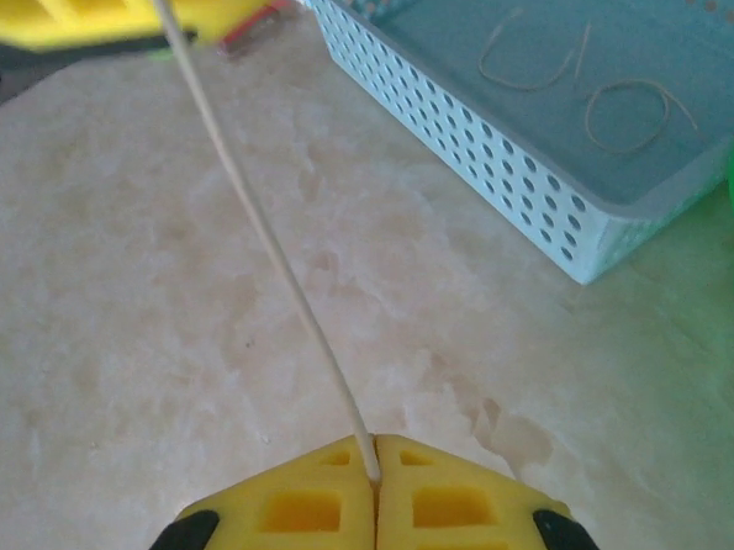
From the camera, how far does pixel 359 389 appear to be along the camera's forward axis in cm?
26.3

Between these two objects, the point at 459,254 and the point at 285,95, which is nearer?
the point at 459,254

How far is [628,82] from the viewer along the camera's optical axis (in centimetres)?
31.8

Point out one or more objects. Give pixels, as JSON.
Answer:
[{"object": "cable", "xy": [272, 247]}]

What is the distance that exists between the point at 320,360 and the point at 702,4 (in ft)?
1.087

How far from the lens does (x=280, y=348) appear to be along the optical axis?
0.934ft

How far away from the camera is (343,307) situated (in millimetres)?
289

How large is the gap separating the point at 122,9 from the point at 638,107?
32.3cm

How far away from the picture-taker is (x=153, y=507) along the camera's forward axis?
256 millimetres

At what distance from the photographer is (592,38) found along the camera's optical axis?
0.343 m

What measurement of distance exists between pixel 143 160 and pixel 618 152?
0.345 m

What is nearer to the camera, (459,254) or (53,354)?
(459,254)

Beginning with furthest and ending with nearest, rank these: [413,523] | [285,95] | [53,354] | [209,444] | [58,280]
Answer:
[285,95]
[58,280]
[53,354]
[209,444]
[413,523]

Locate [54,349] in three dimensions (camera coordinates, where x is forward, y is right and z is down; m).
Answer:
(0.318, -0.206, 0.049)

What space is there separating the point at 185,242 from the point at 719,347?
1.056 ft

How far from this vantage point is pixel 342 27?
1.042 ft

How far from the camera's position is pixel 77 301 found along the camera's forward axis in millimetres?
333

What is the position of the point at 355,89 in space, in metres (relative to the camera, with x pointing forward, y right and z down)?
(0.373, -0.008, -0.143)
